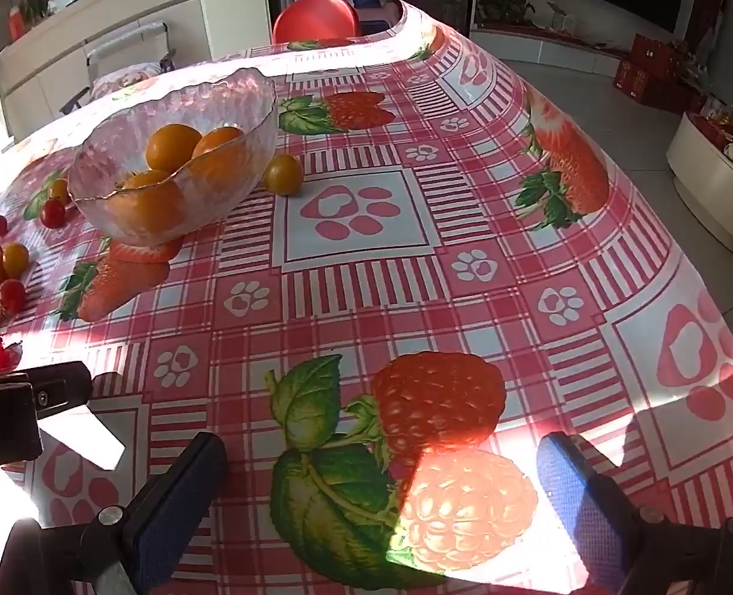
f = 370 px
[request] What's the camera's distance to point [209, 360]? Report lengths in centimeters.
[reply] It's about 12.7 cm away.
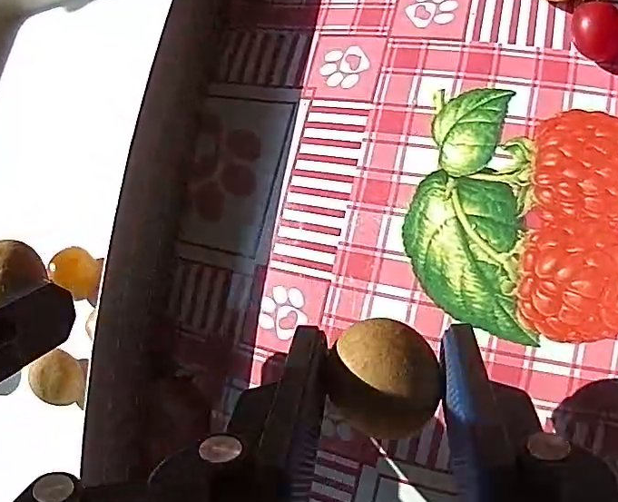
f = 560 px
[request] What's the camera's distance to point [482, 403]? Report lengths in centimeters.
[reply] It's about 9.0 cm away.
